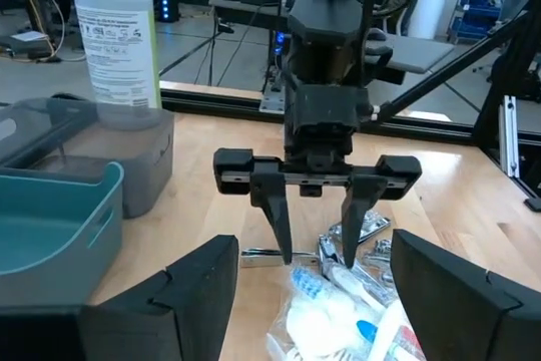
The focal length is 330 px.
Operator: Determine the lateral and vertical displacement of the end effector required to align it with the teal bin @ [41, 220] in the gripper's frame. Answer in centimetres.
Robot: Move the gripper 26.4cm left and 9.5cm down.
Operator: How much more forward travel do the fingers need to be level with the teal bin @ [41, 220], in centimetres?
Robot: 20.6cm more.
